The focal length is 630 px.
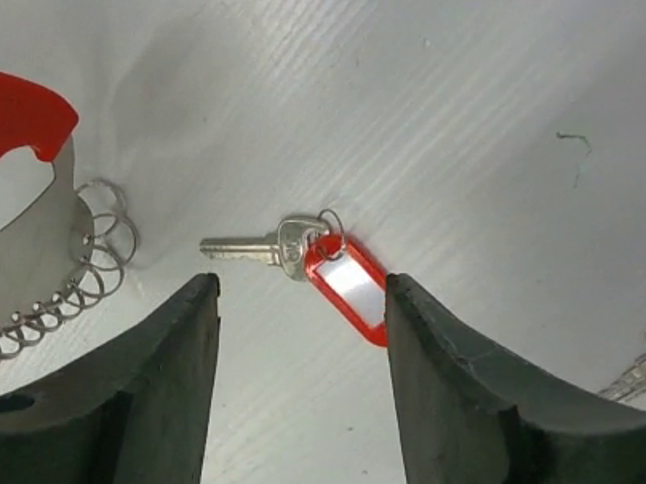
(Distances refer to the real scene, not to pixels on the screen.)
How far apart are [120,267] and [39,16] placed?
0.099 m

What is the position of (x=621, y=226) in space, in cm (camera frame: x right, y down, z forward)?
(8.9, -0.5, 18.9)

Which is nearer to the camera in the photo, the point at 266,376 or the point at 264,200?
the point at 264,200

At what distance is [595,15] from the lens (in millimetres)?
169

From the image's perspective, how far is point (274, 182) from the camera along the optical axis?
216 millimetres

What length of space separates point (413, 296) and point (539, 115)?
0.089 metres

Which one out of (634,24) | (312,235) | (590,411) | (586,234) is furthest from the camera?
(312,235)

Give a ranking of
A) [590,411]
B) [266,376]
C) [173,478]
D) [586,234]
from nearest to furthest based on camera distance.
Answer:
[590,411], [173,478], [586,234], [266,376]

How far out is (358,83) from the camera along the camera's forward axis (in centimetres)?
19.5

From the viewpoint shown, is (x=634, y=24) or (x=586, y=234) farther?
(x=586, y=234)

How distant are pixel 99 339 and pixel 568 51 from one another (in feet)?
0.698

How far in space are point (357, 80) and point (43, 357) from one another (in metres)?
0.193

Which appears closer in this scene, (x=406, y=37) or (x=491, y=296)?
(x=406, y=37)

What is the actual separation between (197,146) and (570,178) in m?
0.124

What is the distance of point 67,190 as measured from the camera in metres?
0.227

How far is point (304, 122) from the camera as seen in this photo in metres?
0.205

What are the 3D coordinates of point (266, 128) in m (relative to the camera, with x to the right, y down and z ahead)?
(-0.019, -0.038, 0.210)

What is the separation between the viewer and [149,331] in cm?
10.4

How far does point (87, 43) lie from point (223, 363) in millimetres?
132

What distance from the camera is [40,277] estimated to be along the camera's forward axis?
22.0 centimetres

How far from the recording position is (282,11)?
0.635ft

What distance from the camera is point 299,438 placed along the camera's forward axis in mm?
256

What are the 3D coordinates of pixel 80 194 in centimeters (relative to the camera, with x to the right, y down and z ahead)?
(-9.5, -1.9, 24.2)
